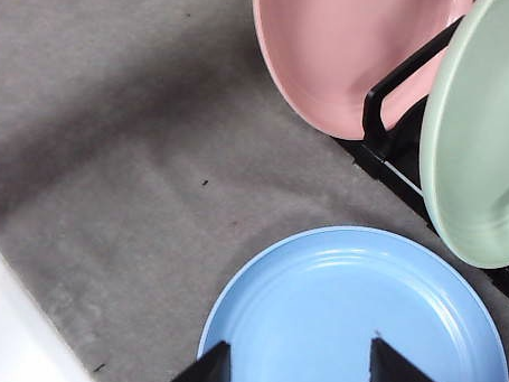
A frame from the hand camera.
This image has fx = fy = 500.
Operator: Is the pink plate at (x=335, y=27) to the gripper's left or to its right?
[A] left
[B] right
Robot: B
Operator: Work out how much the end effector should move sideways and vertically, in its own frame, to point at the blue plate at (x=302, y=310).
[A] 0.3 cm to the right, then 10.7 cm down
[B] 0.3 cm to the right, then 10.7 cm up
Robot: A
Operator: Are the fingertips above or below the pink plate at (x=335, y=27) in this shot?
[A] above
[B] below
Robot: B
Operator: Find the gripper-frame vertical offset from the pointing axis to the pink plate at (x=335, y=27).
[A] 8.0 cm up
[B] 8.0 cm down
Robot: A
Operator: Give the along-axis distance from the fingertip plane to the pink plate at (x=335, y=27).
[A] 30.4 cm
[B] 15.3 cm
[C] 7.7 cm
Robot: A
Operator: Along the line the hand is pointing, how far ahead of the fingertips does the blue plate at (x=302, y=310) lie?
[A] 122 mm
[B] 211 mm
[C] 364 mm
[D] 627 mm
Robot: B
